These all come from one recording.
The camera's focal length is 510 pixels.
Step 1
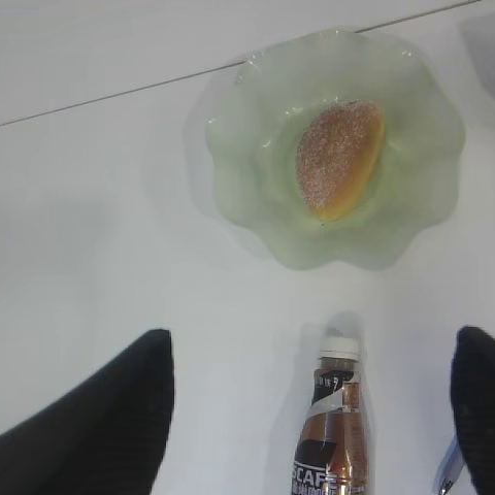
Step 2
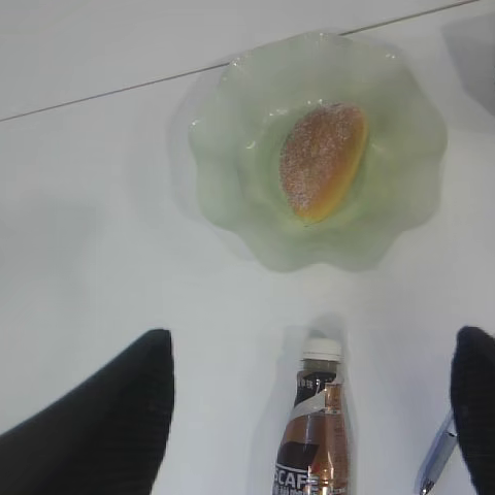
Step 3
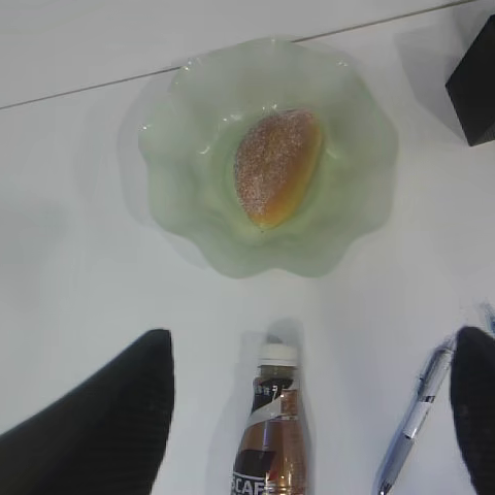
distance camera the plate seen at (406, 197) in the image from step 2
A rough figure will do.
0.45 meters
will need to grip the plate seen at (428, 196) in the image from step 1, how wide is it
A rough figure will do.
0.22 meters
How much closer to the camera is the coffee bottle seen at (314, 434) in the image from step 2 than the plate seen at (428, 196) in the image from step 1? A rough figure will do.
0.06 meters
